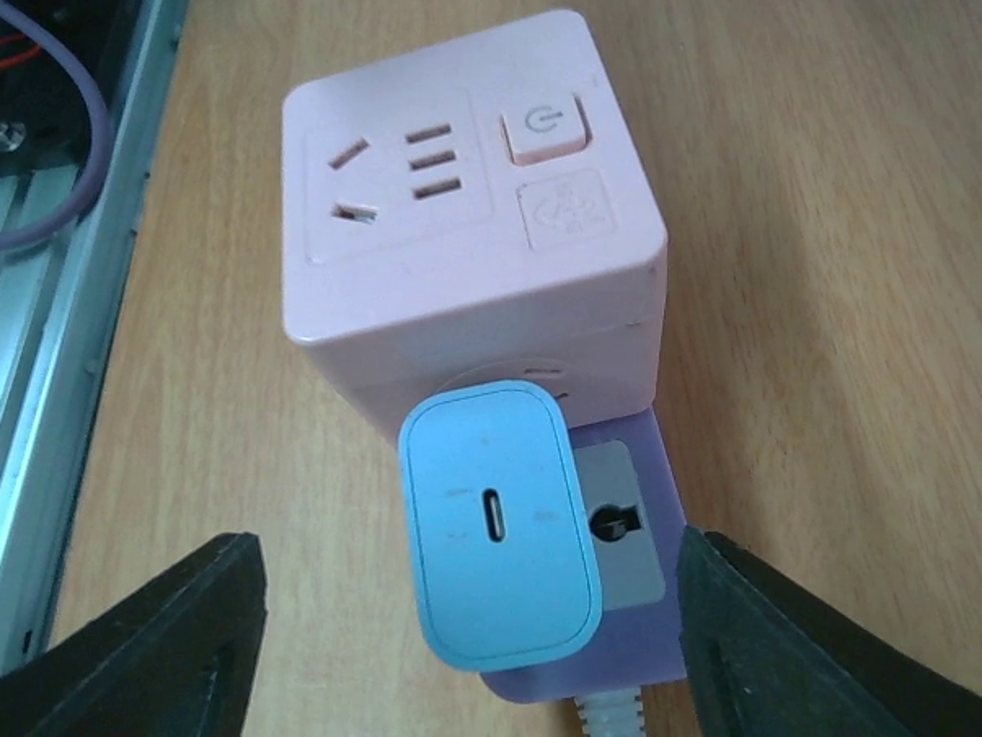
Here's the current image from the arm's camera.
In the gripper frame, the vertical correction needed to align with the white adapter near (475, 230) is 4.4 cm up.
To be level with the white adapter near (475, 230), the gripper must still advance 2.4 cm.
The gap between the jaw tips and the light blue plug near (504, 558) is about 0.6 cm.
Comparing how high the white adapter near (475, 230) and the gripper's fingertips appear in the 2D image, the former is higher.
